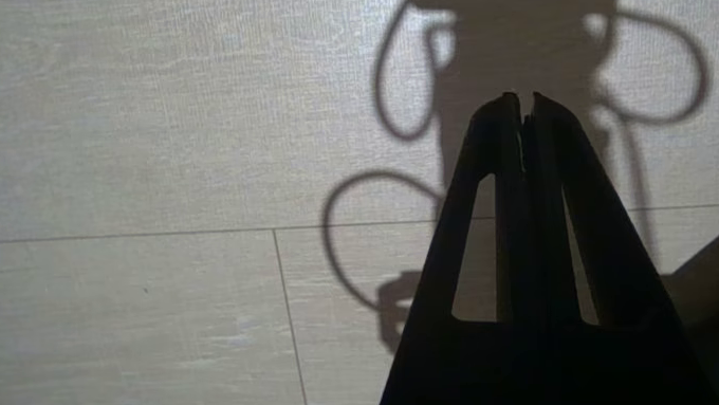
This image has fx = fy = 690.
Find the depth of pixel [136, 335]. Tell me briefly.
Answer:
From the viewpoint of this photo, pixel [136, 335] is 57.9 cm away.
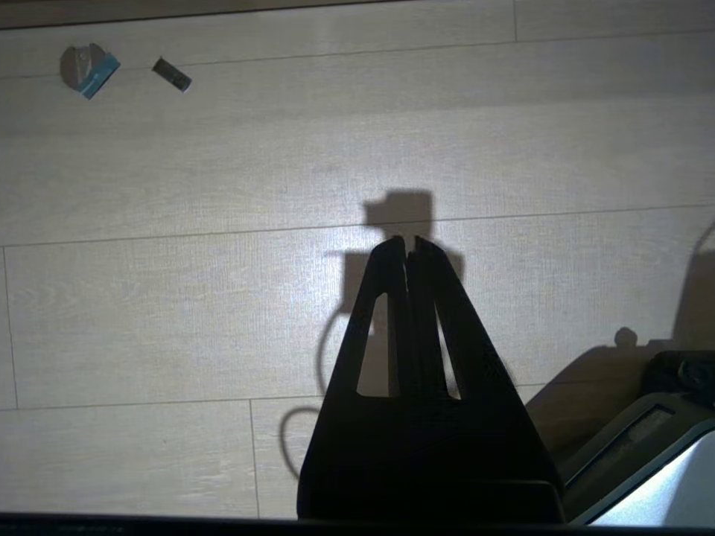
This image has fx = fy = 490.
Find the depth of pixel [497, 104]. Tell me briefly.
Answer:
From the viewpoint of this photo, pixel [497, 104] is 55.3 cm away.
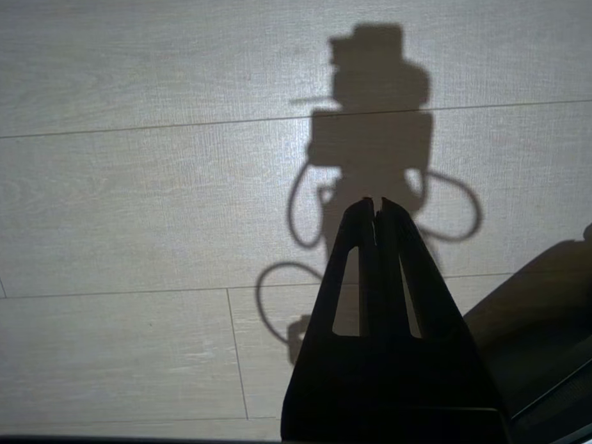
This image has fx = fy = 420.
Find the depth of pixel [249, 205]. Tell me briefly.
Answer:
From the viewpoint of this photo, pixel [249, 205] is 49.1 cm away.
